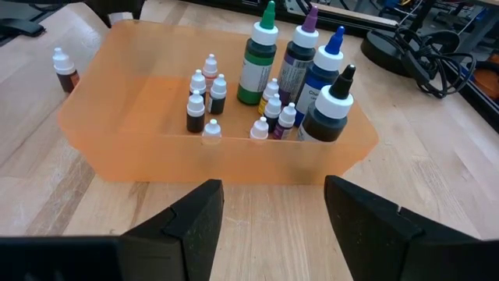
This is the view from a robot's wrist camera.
the small bottle at (x=68, y=76) ahead of fingertips along the gripper's axis: 18 cm
end effector to the orange translucent bin at (x=122, y=114) axial: 17 cm
the orange translucent bin at (x=122, y=114) left/right from fingers: 15 cm to the left
lateral correction for the small bottle at (x=68, y=76): Left
